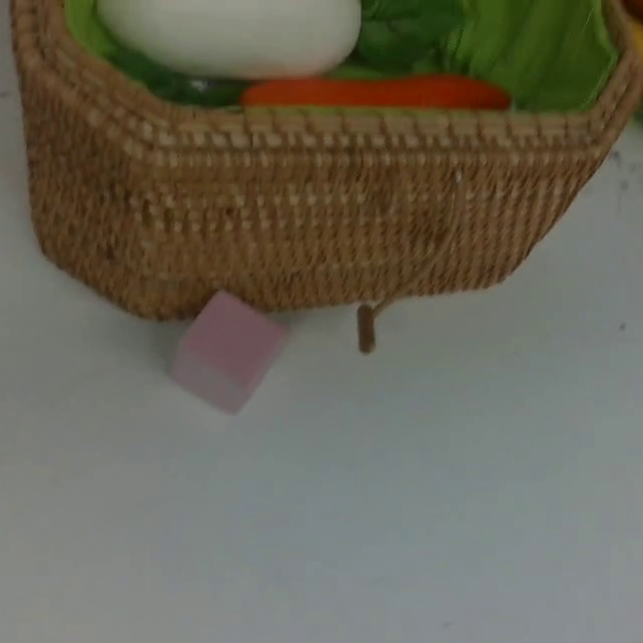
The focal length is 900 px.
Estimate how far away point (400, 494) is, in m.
0.428
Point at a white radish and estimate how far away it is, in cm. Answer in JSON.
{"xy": [214, 38], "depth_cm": 43.3}
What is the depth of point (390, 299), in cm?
46.0
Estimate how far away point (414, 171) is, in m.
0.371
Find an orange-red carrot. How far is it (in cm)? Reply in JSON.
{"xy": [420, 91], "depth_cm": 47.5}
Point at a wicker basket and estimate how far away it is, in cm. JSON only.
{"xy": [303, 208], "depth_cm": 36.4}
